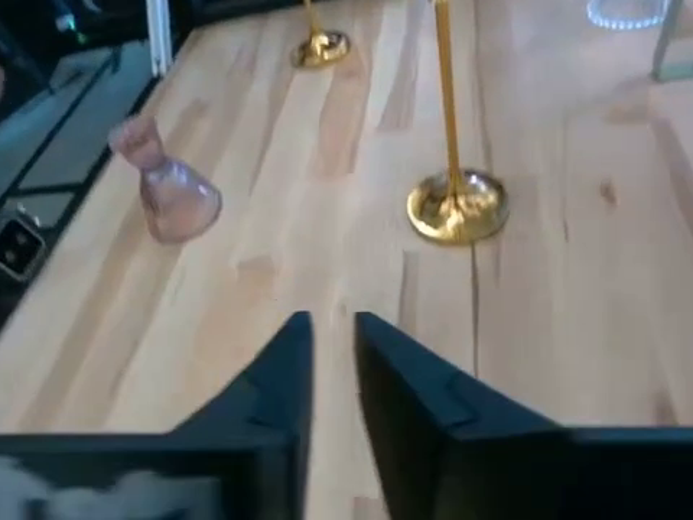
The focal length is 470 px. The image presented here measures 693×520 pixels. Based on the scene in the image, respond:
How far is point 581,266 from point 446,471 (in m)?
0.26

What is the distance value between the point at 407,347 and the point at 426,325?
8.02 inches

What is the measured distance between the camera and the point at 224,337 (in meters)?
0.31

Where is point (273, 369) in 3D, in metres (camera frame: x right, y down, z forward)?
(-0.012, 0.018, 0.075)

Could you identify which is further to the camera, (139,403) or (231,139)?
(231,139)

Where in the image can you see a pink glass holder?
(169, 188)

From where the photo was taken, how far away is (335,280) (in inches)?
12.63

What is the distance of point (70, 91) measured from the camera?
8.917 feet

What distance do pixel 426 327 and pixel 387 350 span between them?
206 mm

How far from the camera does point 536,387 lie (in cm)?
25.2

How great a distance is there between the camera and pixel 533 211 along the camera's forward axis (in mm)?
323

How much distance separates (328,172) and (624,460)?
1.208 ft

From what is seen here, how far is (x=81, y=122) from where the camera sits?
95.27 inches

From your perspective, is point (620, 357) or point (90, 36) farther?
point (90, 36)

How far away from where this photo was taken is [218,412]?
0.06 m

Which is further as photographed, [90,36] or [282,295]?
[90,36]

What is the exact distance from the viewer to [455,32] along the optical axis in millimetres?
482

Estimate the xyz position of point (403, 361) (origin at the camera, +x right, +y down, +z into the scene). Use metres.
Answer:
(0.009, 0.017, 0.080)
